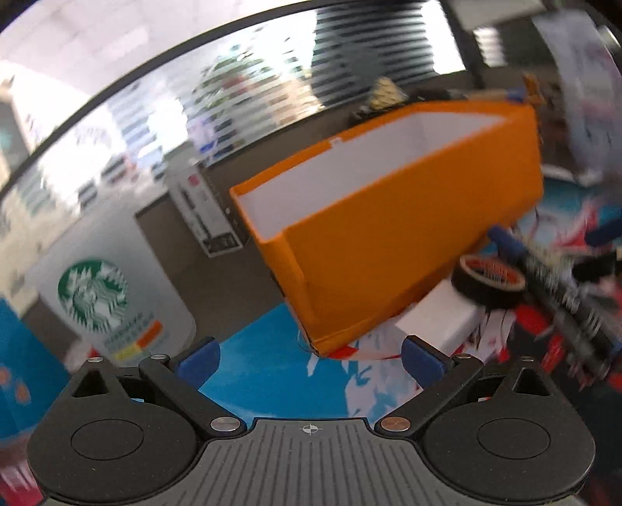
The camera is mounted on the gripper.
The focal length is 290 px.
**Which of these is closer to the viewer: pixel x=413, y=347 or pixel x=83, y=158?**
pixel x=413, y=347

**Is pixel x=456, y=180 more distant from the camera than 0.3 m?**
nope

**Relative to the camera, is pixel x=222, y=334 nearer than pixel x=411, y=240?**
nope

**Depth of pixel x=313, y=380 from the viewer? I need it in m. A rough figure will do. Number only.**
0.20

**Tell me the distance from the viewpoint to pixel x=477, y=478. I need it in m. A rough figure will do. Number only.**
0.04

